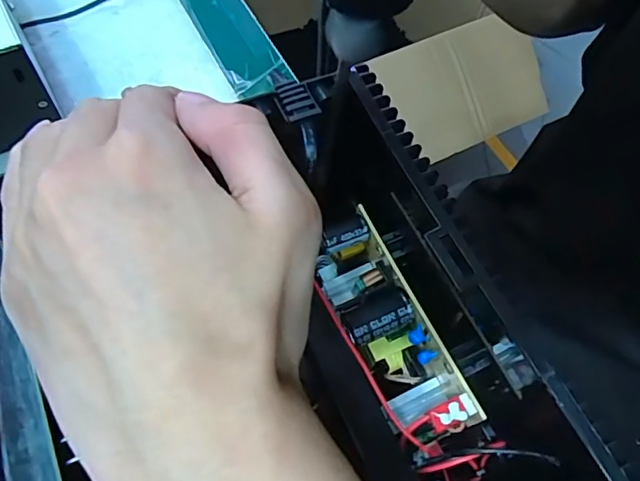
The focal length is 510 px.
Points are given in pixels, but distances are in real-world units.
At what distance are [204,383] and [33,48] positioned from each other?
35.8cm

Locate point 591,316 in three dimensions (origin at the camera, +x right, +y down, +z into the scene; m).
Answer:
(0.163, 0.046, 0.309)

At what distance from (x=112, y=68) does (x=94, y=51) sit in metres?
0.020

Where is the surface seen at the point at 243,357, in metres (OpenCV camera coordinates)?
(-0.018, 0.028, 0.122)

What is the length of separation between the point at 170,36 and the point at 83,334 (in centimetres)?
32.5

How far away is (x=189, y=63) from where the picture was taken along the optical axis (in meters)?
0.380

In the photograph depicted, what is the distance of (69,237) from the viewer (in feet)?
0.408

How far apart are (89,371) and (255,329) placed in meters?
0.040

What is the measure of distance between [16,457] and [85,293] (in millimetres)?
65

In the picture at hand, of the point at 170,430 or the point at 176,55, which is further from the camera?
the point at 176,55

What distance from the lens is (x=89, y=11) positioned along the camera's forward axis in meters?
0.391

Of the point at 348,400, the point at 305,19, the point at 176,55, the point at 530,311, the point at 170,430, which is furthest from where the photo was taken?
the point at 305,19

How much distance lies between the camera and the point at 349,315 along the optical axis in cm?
21.1

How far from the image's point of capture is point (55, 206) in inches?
4.93

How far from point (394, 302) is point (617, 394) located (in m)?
0.176

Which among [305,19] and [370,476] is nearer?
[370,476]

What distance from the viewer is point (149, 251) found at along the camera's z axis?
0.403 feet

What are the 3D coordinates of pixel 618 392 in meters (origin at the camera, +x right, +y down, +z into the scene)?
(0.172, 0.088, 0.296)

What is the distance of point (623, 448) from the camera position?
0.948 ft

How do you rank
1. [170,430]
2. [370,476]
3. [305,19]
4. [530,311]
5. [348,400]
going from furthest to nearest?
[305,19], [530,311], [348,400], [370,476], [170,430]

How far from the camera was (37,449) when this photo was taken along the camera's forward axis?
5.93 inches

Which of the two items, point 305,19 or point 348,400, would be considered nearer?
point 348,400

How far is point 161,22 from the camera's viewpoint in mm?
395
